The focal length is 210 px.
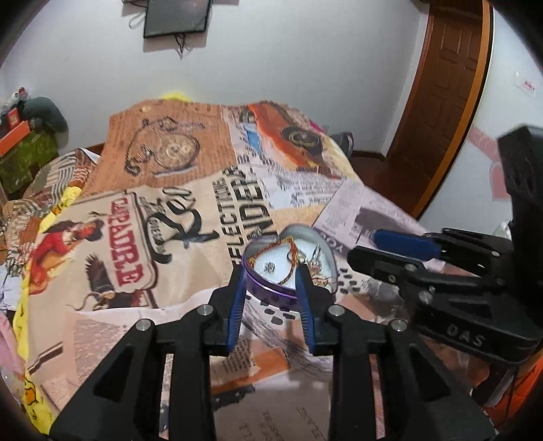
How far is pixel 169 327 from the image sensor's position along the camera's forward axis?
2.83 inches

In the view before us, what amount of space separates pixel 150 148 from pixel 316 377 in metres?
0.583

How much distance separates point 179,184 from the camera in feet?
1.435

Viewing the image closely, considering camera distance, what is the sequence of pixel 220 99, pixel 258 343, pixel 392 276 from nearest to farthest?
pixel 392 276 → pixel 258 343 → pixel 220 99

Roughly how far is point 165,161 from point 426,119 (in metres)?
2.035

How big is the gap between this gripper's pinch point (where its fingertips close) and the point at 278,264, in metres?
0.079

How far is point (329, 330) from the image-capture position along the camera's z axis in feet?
0.239

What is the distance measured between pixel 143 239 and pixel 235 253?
0.420 feet

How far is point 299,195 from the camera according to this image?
0.333 m

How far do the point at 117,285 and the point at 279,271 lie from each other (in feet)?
0.601

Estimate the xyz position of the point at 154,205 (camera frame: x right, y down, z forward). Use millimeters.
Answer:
(-196, -23, 308)

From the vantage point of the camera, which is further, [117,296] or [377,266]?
[117,296]

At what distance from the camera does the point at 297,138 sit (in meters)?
0.681

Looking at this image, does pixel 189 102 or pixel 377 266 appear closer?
pixel 377 266

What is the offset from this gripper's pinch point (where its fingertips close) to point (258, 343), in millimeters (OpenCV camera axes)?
(-11, 72, 25)

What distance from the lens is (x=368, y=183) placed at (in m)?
1.663

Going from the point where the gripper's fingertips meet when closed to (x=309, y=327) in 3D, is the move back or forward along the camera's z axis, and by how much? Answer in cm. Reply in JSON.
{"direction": "back", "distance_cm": 5.4}

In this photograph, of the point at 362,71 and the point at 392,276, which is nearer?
the point at 392,276

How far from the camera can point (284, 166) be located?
56.5 cm

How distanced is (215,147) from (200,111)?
0.892ft

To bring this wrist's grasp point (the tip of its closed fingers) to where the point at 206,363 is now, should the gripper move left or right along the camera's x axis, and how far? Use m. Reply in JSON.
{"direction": "left", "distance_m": 0.022}

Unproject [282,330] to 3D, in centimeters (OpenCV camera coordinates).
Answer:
(1.0, 10.1, 17.0)

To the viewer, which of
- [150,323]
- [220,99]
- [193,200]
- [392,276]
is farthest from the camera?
[220,99]

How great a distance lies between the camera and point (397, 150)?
1775 mm

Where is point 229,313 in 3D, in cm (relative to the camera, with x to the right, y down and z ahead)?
(-1.8, 4.1, 8.2)

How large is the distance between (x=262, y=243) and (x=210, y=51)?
135.0cm

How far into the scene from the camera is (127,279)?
190mm
